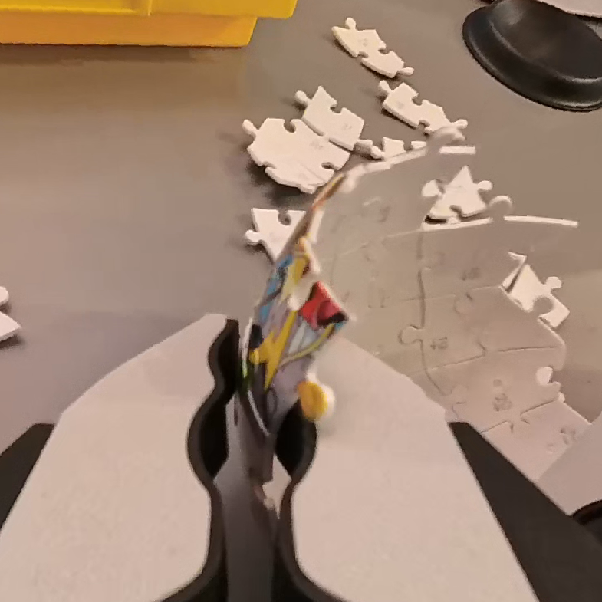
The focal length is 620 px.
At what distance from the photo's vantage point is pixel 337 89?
1.000ft

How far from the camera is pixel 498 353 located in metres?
0.190

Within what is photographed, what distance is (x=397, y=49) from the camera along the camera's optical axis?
1.121ft

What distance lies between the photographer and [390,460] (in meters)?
0.086

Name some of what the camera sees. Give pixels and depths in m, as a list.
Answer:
- partly built puzzle ball [435, 301]: 0.181 m

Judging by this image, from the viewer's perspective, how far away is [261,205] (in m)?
0.243

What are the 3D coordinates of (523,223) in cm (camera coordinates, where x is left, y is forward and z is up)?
(-5.8, 17.4, 1.9)

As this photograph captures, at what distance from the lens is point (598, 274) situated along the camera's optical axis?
10.87 inches

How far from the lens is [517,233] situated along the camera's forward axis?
17.5cm

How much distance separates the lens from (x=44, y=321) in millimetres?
186

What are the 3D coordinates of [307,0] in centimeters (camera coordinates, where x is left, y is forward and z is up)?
(0.0, 34.4, 15.3)
